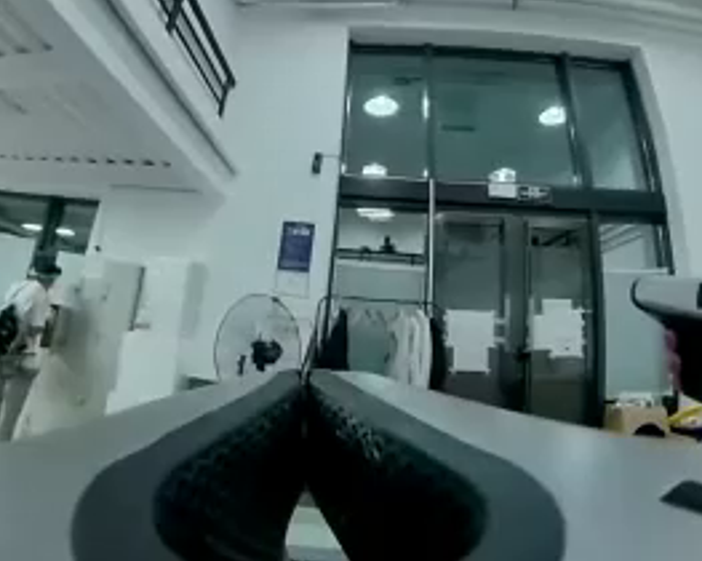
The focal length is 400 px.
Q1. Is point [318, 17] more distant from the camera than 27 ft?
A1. no

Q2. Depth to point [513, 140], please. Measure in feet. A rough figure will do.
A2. Depth: 15 ft.

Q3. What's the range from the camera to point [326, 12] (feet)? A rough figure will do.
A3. Around 14 ft.

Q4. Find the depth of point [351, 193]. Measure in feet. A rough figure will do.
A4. I'd estimate 14 ft.

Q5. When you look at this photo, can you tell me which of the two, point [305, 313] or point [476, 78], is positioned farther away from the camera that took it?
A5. The more distant is point [476, 78].

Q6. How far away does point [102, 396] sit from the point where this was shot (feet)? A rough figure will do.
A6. Point [102, 396] sits about 11 ft away.

